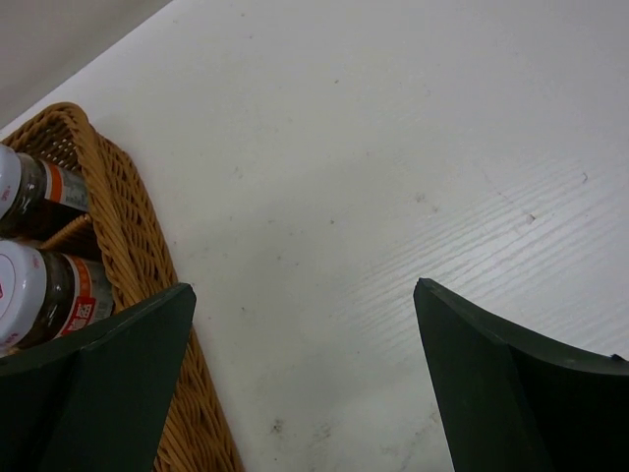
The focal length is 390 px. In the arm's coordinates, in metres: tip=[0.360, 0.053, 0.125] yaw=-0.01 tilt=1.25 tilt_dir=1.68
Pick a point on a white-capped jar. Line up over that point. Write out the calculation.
White-capped jar: at (42, 196)
Where the gripper would land: (369, 325)
Offset right in the image: about -0.201 m
Offset up in the image: about 0.088 m
Image right, in the arm's axes = (cos(yaw), sin(yaw)) = (cos(-0.01), sin(-0.01)) = (1.000, -0.010)
Image up, in the arm's axes = (-sin(yaw), cos(yaw)) = (0.010, 1.000)
Move = offset right * image right + offset up * image up = -0.201 * (1.000, -0.010) + 0.088 * (0.010, 1.000) = (-0.200, 0.090) m
Target = tip + move = (0.360, 0.053) + (-0.200, 0.090) = (0.160, 0.143) m
Distance to move = sqrt((-0.200)^2 + 0.090^2) = 0.219 m
Already lined up (within 0.02 m)? 0.219 >= 0.02, so no
